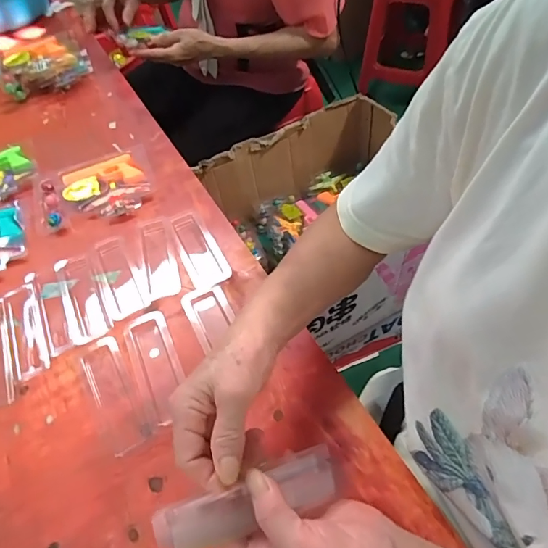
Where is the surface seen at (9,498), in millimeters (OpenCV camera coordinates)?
(-242, 205, 392)

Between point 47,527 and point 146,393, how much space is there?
0.448 ft

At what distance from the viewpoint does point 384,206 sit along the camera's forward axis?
0.37m

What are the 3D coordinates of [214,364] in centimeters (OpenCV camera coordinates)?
(-4.2, 6.5, 30.6)

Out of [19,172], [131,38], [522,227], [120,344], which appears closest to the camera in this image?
[522,227]

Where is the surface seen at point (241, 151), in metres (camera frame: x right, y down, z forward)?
(-0.070, -0.260, 0.906)

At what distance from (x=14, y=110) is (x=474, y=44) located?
88.5 cm

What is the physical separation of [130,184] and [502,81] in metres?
0.53

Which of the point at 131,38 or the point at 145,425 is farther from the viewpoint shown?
the point at 131,38

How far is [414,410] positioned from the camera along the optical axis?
1.110ft

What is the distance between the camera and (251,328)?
32.3cm

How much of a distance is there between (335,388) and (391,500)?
4.28 inches

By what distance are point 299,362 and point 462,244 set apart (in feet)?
0.74

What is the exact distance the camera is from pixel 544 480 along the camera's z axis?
238mm

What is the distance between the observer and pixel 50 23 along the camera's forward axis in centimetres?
106.7

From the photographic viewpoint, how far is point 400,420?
0.42 m

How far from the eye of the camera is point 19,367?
0.48m

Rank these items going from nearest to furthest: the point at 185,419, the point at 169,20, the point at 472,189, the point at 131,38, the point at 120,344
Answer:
1. the point at 472,189
2. the point at 185,419
3. the point at 120,344
4. the point at 131,38
5. the point at 169,20

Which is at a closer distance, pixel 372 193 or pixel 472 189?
pixel 472 189

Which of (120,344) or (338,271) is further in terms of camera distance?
(120,344)

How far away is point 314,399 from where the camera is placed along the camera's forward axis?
42.0cm

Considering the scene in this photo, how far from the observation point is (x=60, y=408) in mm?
443

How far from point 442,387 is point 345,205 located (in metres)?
0.19
